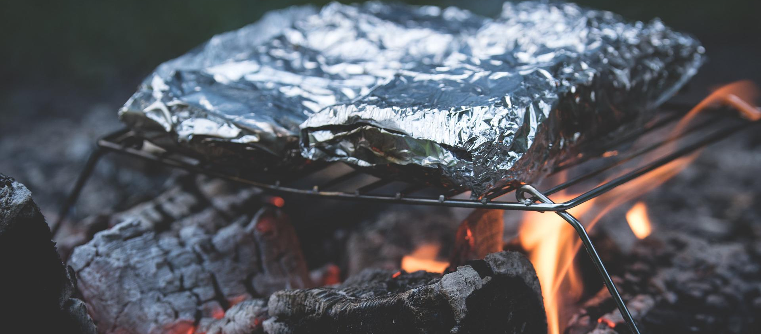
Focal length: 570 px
With the spot at pixel <95, 258> set to zero depth, the spot at pixel <324, 238> sits at 5 inches.
The camera is separated from the cracked charcoal log near <171, 210> by 15 inches.
Of the wire grate leg near <77, 189> and the spot at pixel <478, 193>, the lower depth value goes to the spot at pixel <478, 193>.
distance from the wire grate leg near <77, 189> to the spot at pixel <478, 193> is roughly 11 inches
The depth of the spot at pixel <125, 283> is 12 inches.
